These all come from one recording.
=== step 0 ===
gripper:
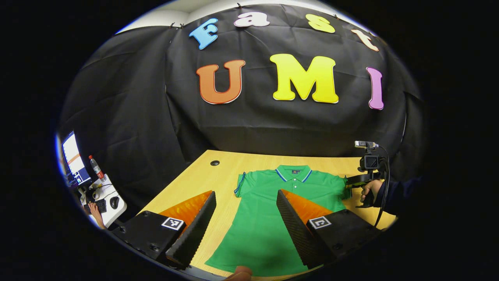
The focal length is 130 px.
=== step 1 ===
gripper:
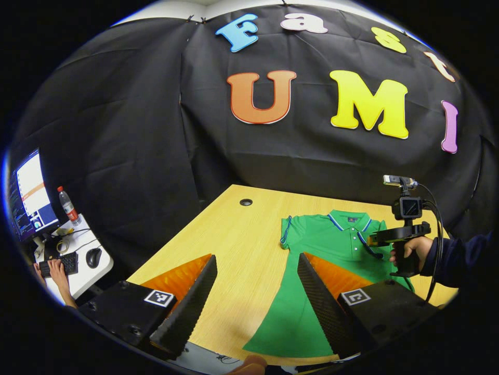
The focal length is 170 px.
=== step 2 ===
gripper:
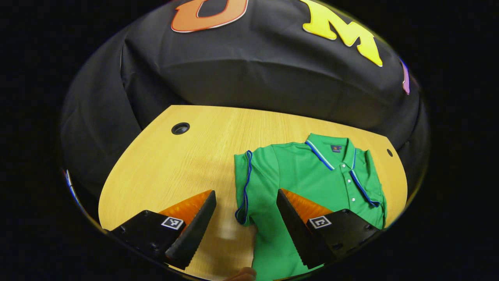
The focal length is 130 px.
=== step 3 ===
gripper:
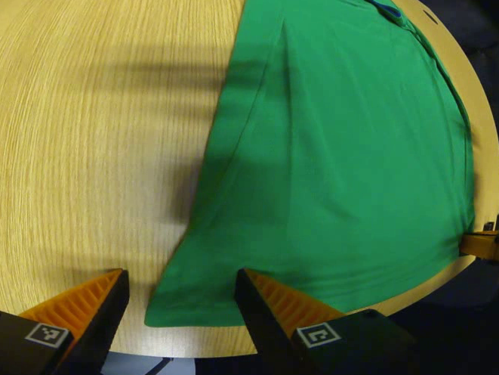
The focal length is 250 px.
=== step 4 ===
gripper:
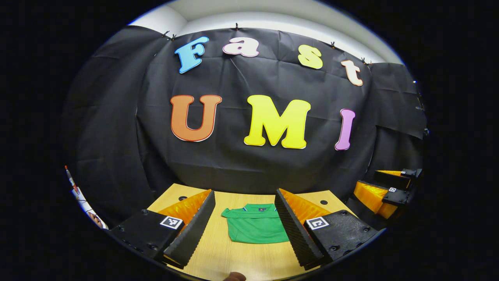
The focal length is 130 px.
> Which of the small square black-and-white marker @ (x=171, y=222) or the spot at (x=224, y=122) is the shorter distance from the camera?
The small square black-and-white marker @ (x=171, y=222).
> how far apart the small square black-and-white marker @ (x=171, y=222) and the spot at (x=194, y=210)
1.3 inches.
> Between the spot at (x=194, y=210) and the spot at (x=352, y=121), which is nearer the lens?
The spot at (x=194, y=210).
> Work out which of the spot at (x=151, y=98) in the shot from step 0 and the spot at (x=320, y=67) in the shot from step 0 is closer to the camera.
The spot at (x=320, y=67) in the shot from step 0.
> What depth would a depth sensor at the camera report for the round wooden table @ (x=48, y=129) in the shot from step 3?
4.6 inches.
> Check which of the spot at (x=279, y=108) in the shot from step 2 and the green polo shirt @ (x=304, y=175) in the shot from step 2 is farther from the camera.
The spot at (x=279, y=108) in the shot from step 2.
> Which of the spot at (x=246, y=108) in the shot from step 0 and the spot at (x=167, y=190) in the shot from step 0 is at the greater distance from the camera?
The spot at (x=246, y=108) in the shot from step 0.
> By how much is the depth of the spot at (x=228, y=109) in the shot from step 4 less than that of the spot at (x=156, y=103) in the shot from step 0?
4.4 inches.
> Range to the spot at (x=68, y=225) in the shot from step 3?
4.8 inches.
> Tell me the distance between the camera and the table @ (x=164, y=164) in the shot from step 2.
8.6 inches.
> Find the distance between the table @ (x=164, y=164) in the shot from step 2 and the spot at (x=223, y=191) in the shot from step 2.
5.7 inches.
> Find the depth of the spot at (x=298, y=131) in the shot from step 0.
24.4 inches.
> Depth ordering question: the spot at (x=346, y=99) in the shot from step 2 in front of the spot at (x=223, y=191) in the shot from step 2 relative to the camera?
No.
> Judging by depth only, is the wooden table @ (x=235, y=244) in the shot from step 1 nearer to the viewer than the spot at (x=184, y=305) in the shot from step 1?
No.
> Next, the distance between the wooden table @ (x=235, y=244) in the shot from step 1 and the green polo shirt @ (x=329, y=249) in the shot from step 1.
10.9 inches.
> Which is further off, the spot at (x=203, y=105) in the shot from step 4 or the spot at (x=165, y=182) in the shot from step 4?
The spot at (x=165, y=182) in the shot from step 4.
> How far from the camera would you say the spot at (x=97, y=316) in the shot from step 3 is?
3.1 inches.
